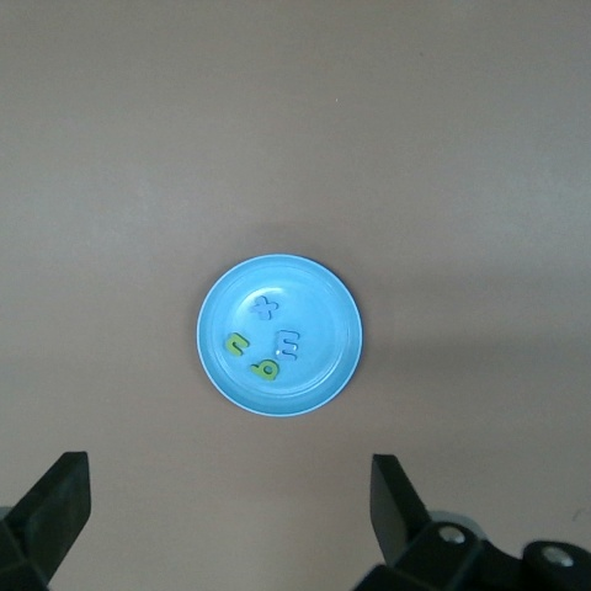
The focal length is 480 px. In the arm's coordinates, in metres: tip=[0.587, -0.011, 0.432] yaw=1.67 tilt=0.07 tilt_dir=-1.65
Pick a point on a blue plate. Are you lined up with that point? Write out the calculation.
Blue plate: at (278, 337)
Spot straight below the gripper: (274, 323)
Offset right in the image ≈ 0.005 m
Offset up in the image ≈ -0.018 m
Image right, in the arm's axes = (cos(yaw), sin(yaw)) = (cos(1.67), sin(1.67)) = (-0.099, 0.995)
Image up, in the arm's axes = (-sin(yaw), cos(yaw)) = (-0.995, -0.099)
Move = offset right · image right + offset up · image up = 0.005 · (-0.099, 0.995) + (-0.018) · (-0.995, -0.099) = (0.017, 0.007) m
Goal = tip + move = (0.587, -0.011) + (0.017, 0.007) = (0.604, -0.004) m
Length of the move = √(0.017² + 0.007²) = 0.018 m
Lined up (within 0.02 m)? 0.018 < 0.02, so yes
